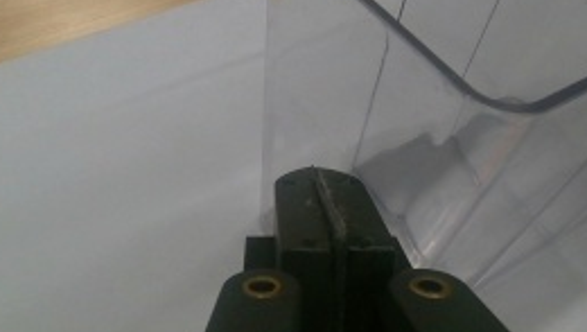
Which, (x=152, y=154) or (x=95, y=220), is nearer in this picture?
(x=95, y=220)

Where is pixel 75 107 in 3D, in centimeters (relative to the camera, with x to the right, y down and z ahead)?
(-8.9, -2.4, 19.6)

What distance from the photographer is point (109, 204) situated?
0.551 feet

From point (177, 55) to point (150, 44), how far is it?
0.015 meters

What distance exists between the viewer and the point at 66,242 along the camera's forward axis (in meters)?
0.157

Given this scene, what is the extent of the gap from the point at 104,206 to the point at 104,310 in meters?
0.039

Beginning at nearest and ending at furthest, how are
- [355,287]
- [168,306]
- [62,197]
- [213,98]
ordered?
1. [355,287]
2. [168,306]
3. [62,197]
4. [213,98]

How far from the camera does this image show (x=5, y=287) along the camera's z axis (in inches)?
5.71

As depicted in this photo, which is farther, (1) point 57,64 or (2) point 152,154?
(1) point 57,64

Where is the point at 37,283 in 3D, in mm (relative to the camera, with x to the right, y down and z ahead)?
(-81, 37, 147)

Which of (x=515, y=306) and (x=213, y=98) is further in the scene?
(x=213, y=98)

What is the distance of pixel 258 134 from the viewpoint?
194mm

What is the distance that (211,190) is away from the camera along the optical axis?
0.575 feet

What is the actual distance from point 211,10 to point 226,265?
0.459 ft

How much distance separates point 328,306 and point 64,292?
0.341 ft

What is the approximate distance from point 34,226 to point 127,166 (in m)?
0.039

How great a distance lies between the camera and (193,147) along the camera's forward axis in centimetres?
18.7

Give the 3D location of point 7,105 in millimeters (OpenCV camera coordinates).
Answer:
(-117, -25, 194)

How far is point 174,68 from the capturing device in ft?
0.705

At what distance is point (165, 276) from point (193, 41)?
119mm

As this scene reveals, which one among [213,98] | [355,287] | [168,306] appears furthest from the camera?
[213,98]

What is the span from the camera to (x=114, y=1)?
274 millimetres

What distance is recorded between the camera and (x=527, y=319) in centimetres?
15.5
